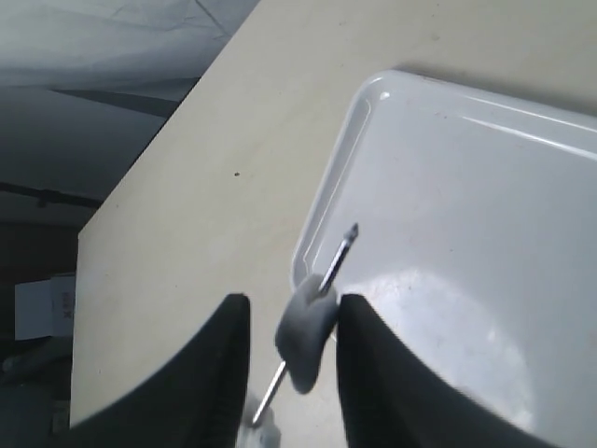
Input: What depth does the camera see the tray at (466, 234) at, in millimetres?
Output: 273 millimetres
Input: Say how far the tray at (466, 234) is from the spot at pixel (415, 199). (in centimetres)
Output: 4.5 centimetres
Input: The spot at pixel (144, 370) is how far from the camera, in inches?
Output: 25.0 inches
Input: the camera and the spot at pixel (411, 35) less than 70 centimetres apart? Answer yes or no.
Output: Yes
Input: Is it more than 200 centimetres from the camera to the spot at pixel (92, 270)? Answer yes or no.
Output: No
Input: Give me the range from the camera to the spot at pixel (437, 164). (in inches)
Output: 11.7 inches
